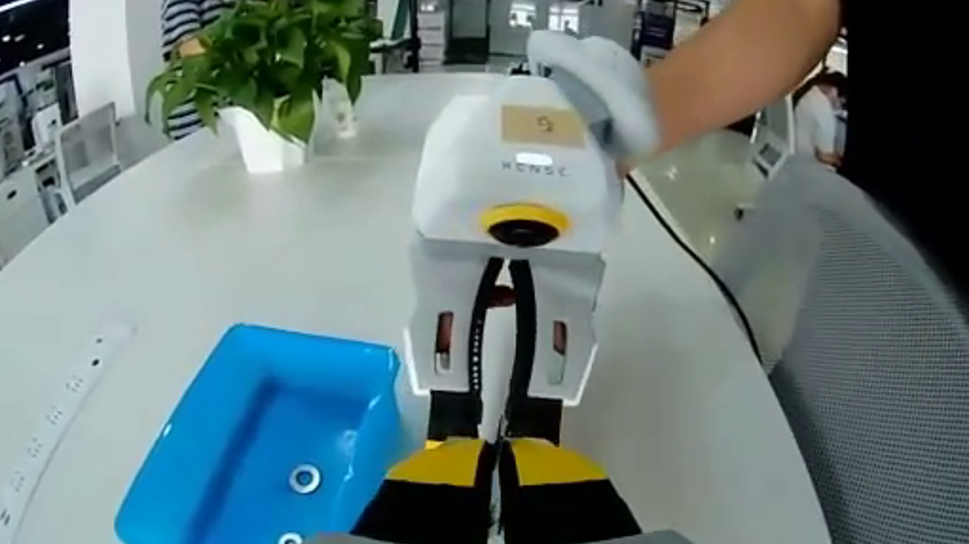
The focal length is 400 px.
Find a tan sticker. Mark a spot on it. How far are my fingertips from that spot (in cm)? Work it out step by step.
Where the fingertips would meet: at (504, 446), depth ≈ 11.6 cm
Tan sticker: at (537, 126), depth ≈ 11.4 cm
Forward = object depth - fingertip depth = 11.4 - 11.6 = -0.2 cm
Right of the fingertips ≈ 1.0 cm
Down from the fingertips ≈ -9.8 cm
Distance = √(forward² + right² + down²) = √((-0.2)² + 1.0² + (-9.8)²) = 9.9 cm
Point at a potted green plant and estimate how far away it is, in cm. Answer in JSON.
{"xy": [289, 48], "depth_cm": 42.2}
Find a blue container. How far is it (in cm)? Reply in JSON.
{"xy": [277, 400], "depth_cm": 23.3}
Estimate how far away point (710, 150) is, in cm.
370.1
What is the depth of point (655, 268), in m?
0.39
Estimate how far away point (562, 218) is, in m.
0.12
